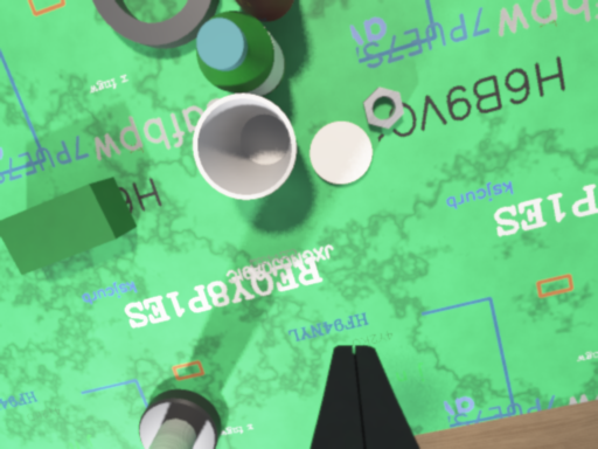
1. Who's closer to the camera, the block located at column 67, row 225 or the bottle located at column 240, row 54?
bottle
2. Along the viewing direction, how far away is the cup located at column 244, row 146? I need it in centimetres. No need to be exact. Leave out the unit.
43
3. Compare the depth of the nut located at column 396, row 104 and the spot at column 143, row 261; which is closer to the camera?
nut located at column 396, row 104
